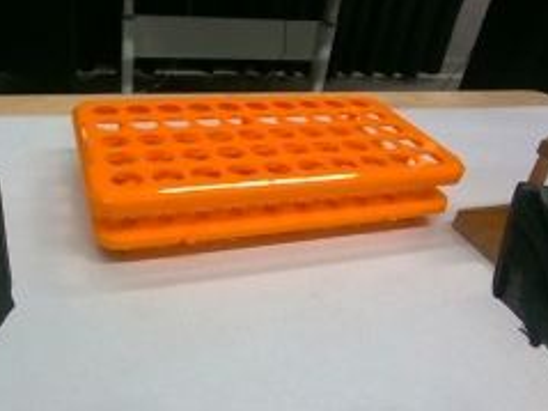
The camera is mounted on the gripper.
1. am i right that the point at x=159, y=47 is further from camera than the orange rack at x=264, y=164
Yes
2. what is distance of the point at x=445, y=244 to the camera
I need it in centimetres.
~35 centimetres
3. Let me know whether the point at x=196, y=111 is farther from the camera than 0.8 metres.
No
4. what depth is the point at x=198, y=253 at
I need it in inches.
~12 inches
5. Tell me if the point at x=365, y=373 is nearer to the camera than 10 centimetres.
No
